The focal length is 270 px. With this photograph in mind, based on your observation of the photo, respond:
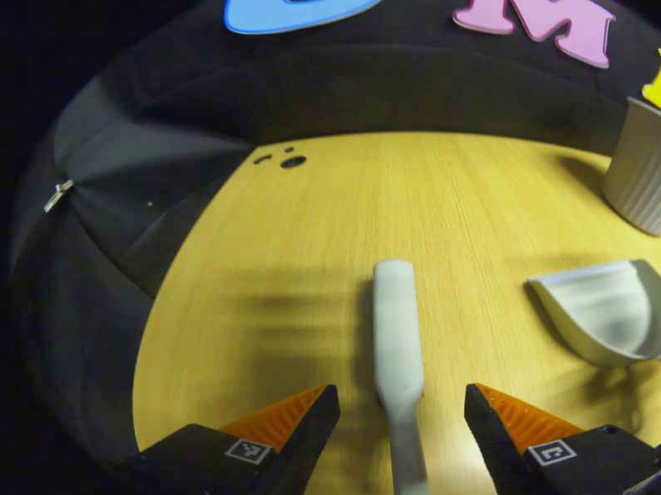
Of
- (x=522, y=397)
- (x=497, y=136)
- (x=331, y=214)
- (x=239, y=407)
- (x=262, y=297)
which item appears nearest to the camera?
(x=522, y=397)

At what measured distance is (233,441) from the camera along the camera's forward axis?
6.6cm

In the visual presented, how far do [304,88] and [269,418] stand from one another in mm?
574

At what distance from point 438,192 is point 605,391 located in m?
0.354

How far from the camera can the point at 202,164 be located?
58.8 centimetres

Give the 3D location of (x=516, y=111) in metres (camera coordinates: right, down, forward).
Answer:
(0.356, -0.349, 0.386)

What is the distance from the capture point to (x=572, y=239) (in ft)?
0.776

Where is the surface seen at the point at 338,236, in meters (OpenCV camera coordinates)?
(0.010, -0.015, 0.320)

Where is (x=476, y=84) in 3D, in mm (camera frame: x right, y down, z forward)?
(249, -378, 368)

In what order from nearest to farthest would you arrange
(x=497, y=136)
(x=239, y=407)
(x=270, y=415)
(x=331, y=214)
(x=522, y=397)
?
(x=270, y=415) < (x=522, y=397) < (x=239, y=407) < (x=331, y=214) < (x=497, y=136)

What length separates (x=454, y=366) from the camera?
181 mm

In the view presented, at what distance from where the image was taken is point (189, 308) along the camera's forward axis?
0.961 feet

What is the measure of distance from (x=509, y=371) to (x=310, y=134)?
61.3 cm

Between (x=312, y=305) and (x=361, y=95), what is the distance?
1.520 feet

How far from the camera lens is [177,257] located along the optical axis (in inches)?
14.52

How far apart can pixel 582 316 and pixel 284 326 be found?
1.005 feet

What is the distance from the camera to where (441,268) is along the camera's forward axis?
0.839ft

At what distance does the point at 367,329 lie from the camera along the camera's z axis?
0.227 meters

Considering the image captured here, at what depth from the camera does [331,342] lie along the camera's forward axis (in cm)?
22.7

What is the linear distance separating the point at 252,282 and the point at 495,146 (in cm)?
51.8

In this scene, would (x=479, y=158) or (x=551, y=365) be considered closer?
(x=551, y=365)

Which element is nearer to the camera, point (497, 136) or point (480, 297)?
point (480, 297)

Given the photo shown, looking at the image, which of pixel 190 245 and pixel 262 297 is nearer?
pixel 262 297
